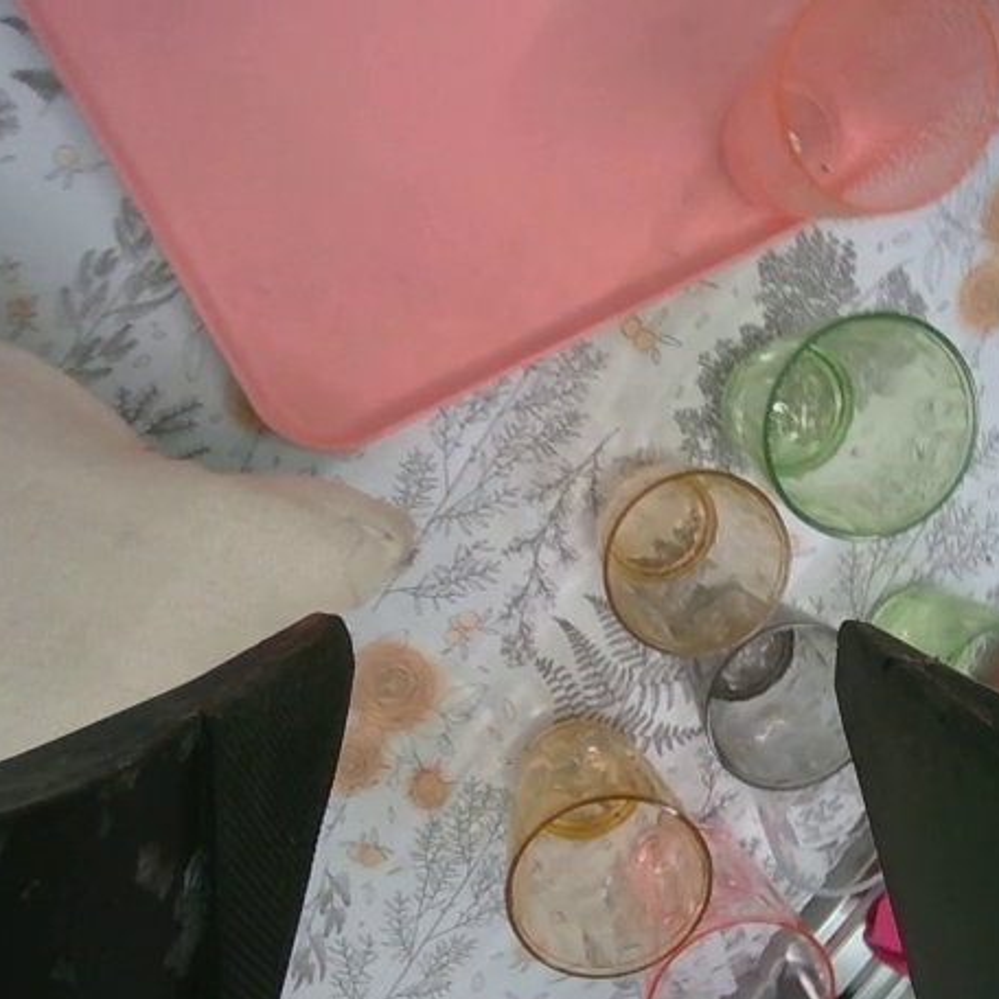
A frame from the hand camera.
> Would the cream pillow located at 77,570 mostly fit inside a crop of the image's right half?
No
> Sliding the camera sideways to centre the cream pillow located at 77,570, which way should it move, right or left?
Left
